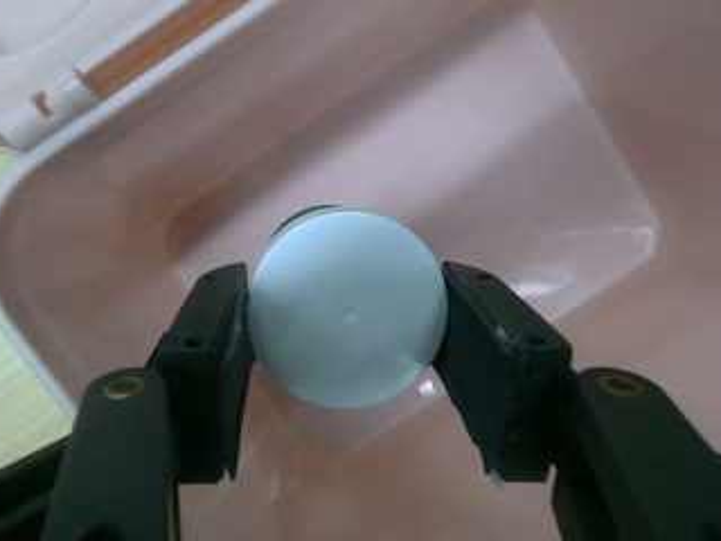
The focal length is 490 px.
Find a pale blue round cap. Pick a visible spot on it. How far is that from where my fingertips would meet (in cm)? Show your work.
Where the fingertips would meet: at (339, 303), depth ~ 11.4 cm
Pale blue round cap: at (350, 307), depth ~ 9.4 cm
Ahead = object depth - fingertip depth = 9.4 - 11.4 = -2.0 cm
Right of the fingertips ~ 0.1 cm
Down from the fingertips ~ 0.0 cm
Distance = sqrt(ahead**2 + right**2 + down**2) = sqrt((-2.0)**2 + 0.1**2 + 0.0**2) = 2.0 cm
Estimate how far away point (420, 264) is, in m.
0.094
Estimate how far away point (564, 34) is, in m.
0.220
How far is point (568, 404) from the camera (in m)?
0.071
